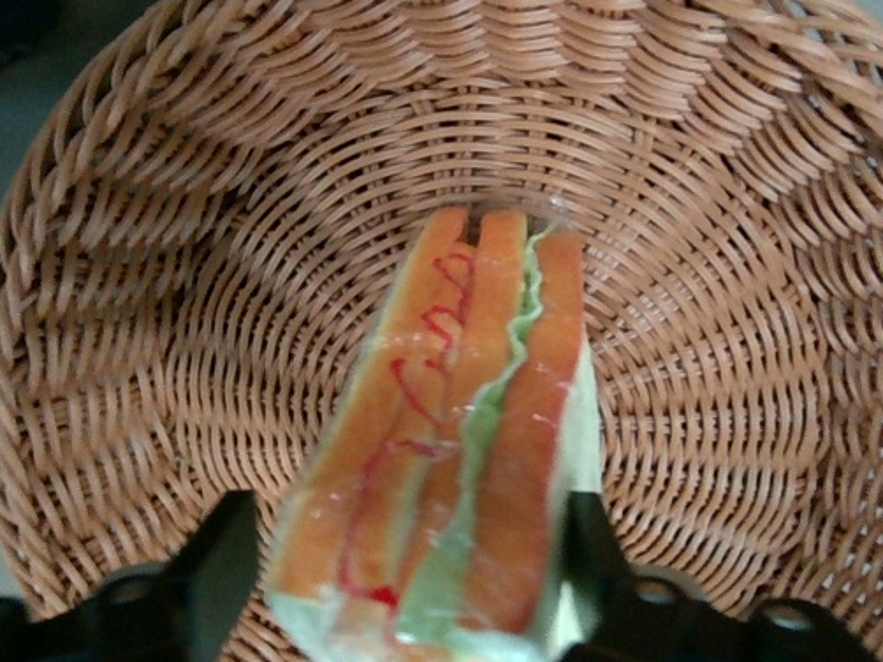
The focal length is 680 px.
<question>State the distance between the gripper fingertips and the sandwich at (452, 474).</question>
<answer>Approx. 3.2 centimetres.</answer>
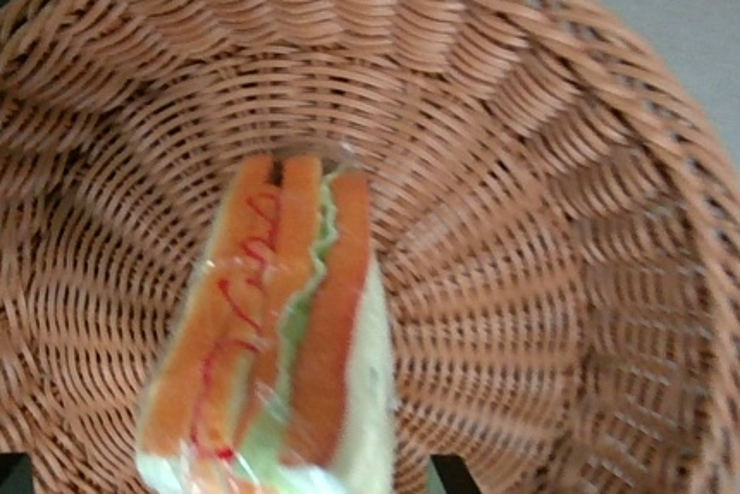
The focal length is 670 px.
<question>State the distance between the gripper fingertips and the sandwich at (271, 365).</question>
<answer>Approx. 2.8 centimetres.</answer>
